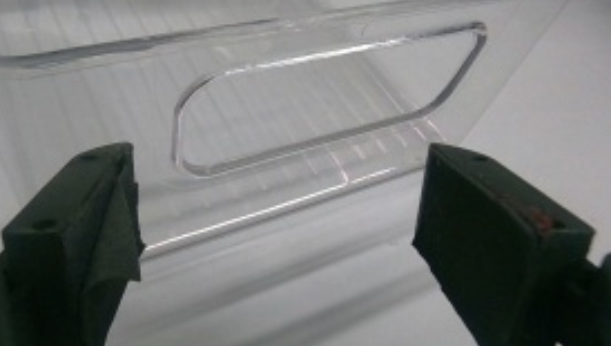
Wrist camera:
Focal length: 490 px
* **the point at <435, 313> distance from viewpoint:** 15.9 centimeters
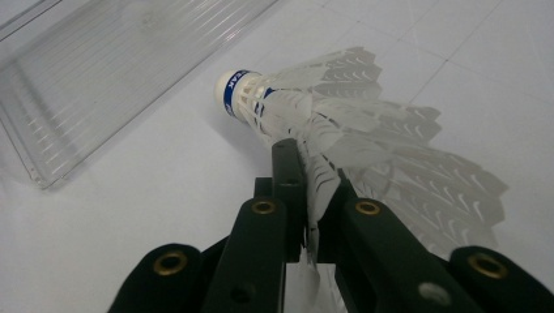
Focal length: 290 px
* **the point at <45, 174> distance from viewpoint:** 17.3 centimeters
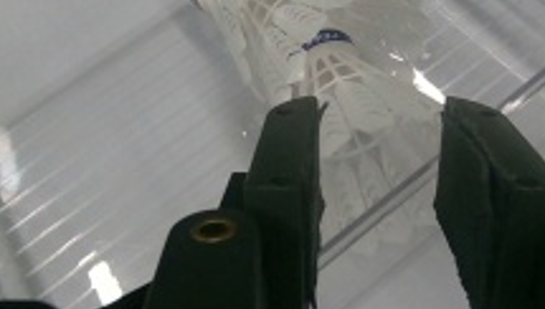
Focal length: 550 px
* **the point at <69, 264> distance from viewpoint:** 21.3 centimeters
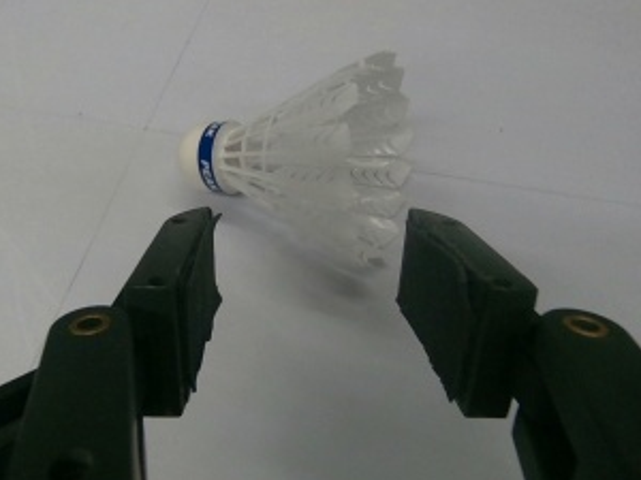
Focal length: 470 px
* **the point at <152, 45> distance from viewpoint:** 21.3 centimeters
